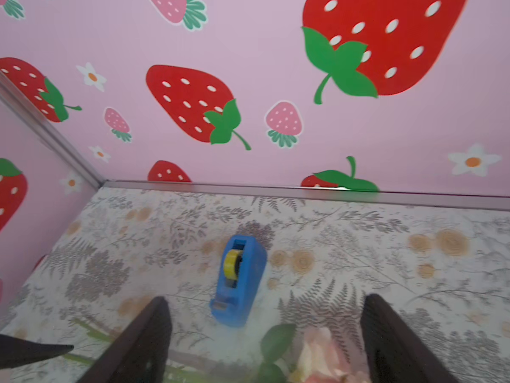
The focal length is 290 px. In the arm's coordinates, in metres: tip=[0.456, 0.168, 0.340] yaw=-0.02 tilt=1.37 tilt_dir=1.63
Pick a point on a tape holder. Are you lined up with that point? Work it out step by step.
Tape holder: at (238, 281)
Where the gripper would land if it went straight down: below the image
Offset right in the image ≈ -0.148 m
Offset up in the image ≈ 0.177 m
Image right, in the arm's axes = (cos(yaw), sin(yaw)) = (cos(-0.02), sin(-0.02)) = (1.000, -0.020)
Image up, in the arm's axes = (-sin(yaw), cos(yaw)) = (0.020, 1.000)
Move = offset right × image right + offset up × image up = -0.148 × (1.000, -0.020) + 0.177 × (0.020, 1.000) = (-0.144, 0.180) m
New position = tip + move = (0.456, 0.168) + (-0.144, 0.180) = (0.312, 0.348) m
Distance to move = √((-0.144)² + 0.180²) = 0.231 m
Lined up (within 0.02 m)? 0.231 ≥ 0.02, so no
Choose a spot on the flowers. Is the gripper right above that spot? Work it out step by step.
Flowers: at (323, 370)
Where the gripper would land if it went straight down: below the image
Offset right in the image ≈ -0.029 m
Offset up in the image ≈ 0.055 m
Image right, in the arm's axes = (cos(yaw), sin(yaw)) = (cos(-0.02), sin(-0.02)) = (1.000, -0.020)
Image up, in the arm's axes = (-sin(yaw), cos(yaw)) = (0.020, 1.000)
Move = offset right × image right + offset up × image up = -0.029 × (1.000, -0.020) + 0.055 × (0.020, 1.000) = (-0.028, 0.056) m
New position = tip + move = (0.456, 0.168) + (-0.028, 0.056) = (0.428, 0.224) m
Distance to move = √((-0.028)² + 0.056²) = 0.063 m
Lined up (within 0.02 m)? 0.063 ≥ 0.02, so no
